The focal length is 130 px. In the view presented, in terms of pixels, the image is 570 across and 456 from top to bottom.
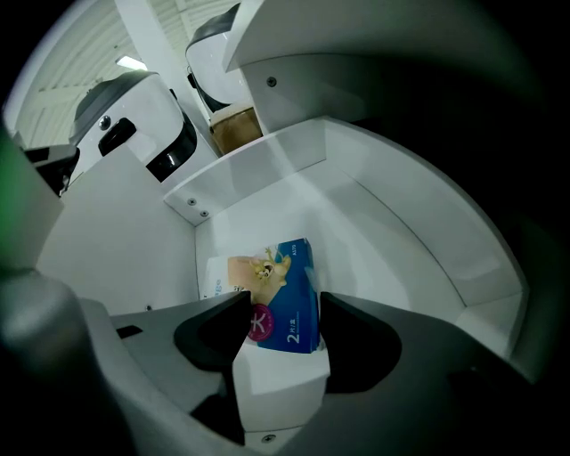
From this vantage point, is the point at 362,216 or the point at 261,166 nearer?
the point at 362,216

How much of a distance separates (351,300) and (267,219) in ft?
0.484

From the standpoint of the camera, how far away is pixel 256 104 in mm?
152

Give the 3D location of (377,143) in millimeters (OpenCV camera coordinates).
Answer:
(103, -93, 117)

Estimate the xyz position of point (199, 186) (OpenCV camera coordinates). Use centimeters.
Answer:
(-12.8, -6.3, 18.0)

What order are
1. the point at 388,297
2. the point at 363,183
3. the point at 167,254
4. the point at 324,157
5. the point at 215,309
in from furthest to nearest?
the point at 324,157 → the point at 363,183 → the point at 167,254 → the point at 388,297 → the point at 215,309

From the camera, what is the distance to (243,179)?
203mm

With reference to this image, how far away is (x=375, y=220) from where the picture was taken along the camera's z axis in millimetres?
147

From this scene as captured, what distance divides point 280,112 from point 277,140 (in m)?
0.048

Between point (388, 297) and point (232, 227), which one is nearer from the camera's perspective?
point (388, 297)

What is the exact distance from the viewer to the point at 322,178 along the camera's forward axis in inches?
8.11

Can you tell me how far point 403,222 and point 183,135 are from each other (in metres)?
0.729

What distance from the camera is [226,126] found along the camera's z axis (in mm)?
232

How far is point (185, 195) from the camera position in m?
0.179

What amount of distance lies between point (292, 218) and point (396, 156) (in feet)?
0.467

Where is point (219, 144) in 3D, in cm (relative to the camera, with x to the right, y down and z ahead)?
(-14.8, -19.0, 26.2)

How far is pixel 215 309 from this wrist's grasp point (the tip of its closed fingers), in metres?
0.055

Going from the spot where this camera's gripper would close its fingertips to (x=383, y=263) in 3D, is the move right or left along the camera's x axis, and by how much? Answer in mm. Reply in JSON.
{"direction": "right", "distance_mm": 112}

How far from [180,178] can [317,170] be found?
1.885 feet

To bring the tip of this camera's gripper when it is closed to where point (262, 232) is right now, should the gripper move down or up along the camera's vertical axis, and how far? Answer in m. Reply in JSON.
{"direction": "up", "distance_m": 0.046}

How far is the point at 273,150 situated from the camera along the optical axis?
18.9 centimetres

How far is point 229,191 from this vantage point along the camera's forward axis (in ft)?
0.682

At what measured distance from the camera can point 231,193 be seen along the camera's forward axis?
212 mm

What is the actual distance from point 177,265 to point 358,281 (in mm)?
221

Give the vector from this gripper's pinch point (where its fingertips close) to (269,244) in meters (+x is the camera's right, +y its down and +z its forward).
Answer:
(-0.012, -0.032, 0.064)

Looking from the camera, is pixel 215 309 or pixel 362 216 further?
pixel 362 216

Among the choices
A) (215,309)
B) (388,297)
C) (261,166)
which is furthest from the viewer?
(261,166)
